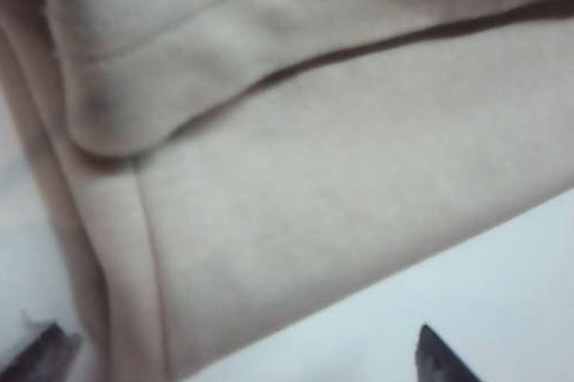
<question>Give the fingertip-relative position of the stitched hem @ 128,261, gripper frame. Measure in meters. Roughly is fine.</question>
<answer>0.02 m to the left / 0.01 m up / 0.01 m forward</answer>
